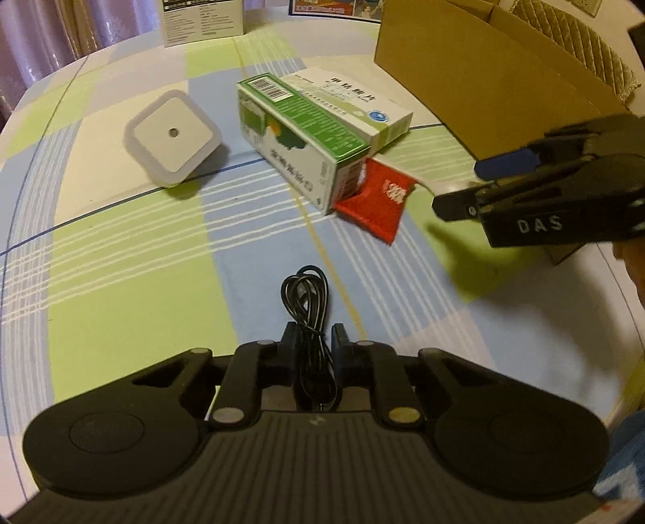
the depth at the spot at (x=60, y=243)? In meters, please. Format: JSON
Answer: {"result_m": 0.186}
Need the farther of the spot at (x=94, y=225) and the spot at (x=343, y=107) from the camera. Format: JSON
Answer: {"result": "spot at (x=343, y=107)"}
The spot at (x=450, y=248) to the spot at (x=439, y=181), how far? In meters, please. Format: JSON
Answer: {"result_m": 0.068}
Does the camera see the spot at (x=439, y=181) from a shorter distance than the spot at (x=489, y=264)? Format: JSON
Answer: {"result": false}
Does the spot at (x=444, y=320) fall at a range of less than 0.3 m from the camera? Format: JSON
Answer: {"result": true}
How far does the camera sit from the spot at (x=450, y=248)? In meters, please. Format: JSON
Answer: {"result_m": 0.212}
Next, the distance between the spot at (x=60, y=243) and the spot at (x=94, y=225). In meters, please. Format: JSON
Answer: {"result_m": 0.039}
